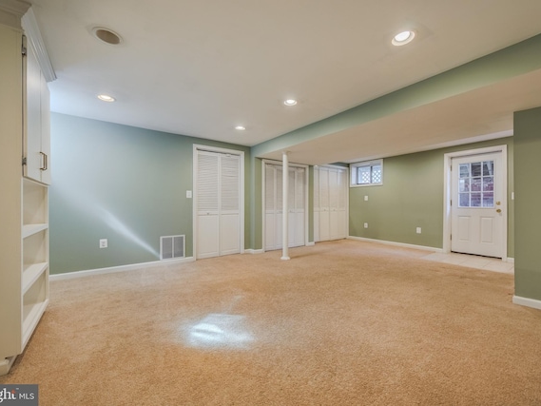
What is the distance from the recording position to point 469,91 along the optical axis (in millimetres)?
2030

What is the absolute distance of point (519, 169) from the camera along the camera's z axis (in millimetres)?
2411

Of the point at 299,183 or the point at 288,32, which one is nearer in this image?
the point at 288,32

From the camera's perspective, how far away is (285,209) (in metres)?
4.76

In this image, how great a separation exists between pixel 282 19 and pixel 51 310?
3349 mm

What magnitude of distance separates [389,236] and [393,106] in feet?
14.4

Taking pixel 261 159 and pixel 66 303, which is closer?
pixel 66 303

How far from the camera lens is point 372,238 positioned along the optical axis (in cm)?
654

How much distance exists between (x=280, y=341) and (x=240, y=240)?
11.2 feet

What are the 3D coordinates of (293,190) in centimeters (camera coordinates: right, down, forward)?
(59, -31, 590)

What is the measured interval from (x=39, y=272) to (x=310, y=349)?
234 cm

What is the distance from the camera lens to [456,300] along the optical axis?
2.54 meters

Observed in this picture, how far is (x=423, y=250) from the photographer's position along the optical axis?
528cm

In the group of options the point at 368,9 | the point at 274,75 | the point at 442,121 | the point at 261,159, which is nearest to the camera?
the point at 368,9

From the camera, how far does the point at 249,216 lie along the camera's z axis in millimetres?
5242

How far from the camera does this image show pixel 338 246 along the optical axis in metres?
5.87

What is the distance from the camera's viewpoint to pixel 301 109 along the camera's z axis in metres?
3.14

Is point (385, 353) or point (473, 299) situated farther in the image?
point (473, 299)

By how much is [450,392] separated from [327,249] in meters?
4.25

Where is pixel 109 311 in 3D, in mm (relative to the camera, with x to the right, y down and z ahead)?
(-1592, 1078, 2393)

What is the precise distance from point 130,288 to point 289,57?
318cm

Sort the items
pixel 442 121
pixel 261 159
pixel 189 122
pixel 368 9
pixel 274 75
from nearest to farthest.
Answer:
pixel 368 9
pixel 274 75
pixel 442 121
pixel 189 122
pixel 261 159

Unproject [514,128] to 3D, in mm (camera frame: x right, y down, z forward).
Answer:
(2634, -798, 2460)
